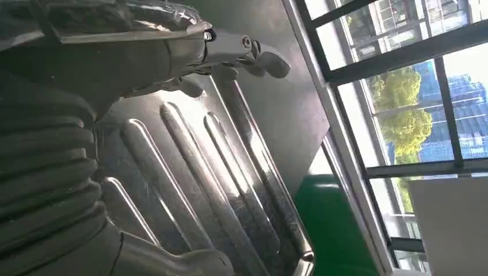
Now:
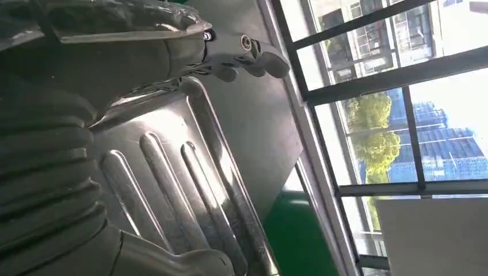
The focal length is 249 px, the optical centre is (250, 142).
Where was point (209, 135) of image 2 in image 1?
[233, 109]
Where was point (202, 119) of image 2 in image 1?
[224, 90]
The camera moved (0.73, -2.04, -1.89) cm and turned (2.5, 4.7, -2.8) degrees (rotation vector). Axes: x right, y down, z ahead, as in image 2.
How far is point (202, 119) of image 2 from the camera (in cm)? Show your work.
In image 1: (224, 90)
Lens distortion: small
With the camera's turn undone = (224, 90) rotated by (-2.5, -4.7, 2.8) degrees = (206, 99)
Parallax in y = 99 - 119 = -20 px
Pixels from centre = 99 - 142 = -43 px
Depth = (focal length * move down - pixels from centre * move ahead) / parallax = (249 * (-2.04) - (-43) * (-1.89)) / (-20) = (-507.96 - 81.27) / (-20) = -589.23 / (-20) = 29.5 cm
